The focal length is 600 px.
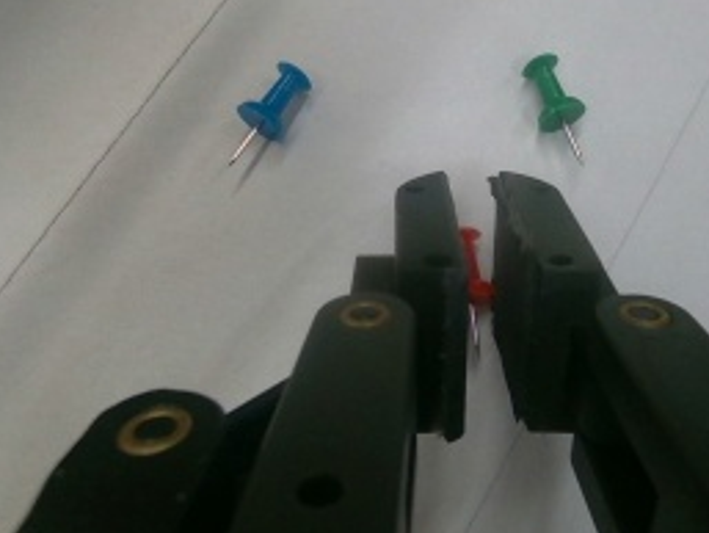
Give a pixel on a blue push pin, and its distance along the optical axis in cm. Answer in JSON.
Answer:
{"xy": [274, 100], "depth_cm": 11.4}

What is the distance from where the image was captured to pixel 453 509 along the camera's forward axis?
0.330ft

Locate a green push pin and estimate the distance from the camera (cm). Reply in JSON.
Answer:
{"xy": [553, 95], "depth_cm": 11.1}

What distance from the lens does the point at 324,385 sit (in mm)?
65

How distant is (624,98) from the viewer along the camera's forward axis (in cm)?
11.5

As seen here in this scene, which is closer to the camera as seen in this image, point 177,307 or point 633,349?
point 633,349

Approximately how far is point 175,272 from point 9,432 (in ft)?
0.125

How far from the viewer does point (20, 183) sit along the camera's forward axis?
120 millimetres

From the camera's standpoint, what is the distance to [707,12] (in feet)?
0.388

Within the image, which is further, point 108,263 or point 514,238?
point 108,263

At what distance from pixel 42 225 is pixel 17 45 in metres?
0.038

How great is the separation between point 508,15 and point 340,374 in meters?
0.090

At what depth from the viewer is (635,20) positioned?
0.119 m

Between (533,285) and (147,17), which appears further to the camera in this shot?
(147,17)

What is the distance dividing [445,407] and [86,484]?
0.045m

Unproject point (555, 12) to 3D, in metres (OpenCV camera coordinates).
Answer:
(0.042, -0.053, 0.121)

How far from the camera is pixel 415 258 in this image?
0.272ft

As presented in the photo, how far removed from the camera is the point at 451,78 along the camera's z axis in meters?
0.119

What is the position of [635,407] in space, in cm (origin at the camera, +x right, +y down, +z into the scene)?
(3.0, 1.5, 6.1)

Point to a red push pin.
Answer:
(473, 272)
